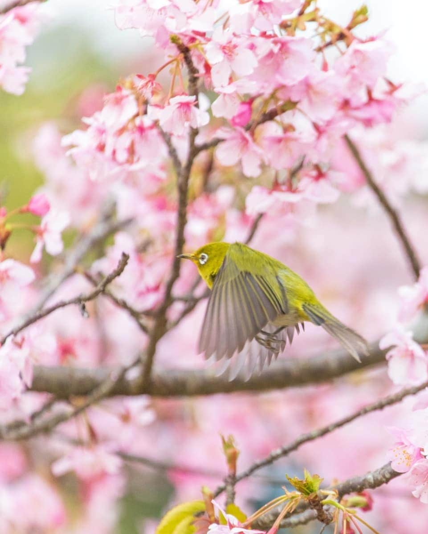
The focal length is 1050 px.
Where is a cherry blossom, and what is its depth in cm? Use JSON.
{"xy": [87, 462], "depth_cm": 67.4}
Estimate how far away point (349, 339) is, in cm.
52.2
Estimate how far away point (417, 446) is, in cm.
44.6
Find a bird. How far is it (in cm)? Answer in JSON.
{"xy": [258, 307], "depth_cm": 50.0}
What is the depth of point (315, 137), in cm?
53.6
